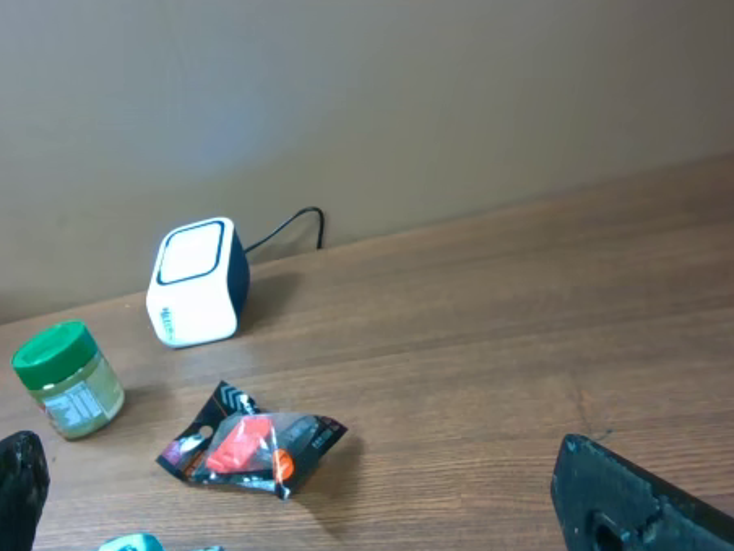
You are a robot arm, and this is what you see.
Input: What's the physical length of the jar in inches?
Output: 3.8 inches
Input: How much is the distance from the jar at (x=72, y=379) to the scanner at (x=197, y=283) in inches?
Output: 5.6 inches
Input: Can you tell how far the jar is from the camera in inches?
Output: 17.0 inches
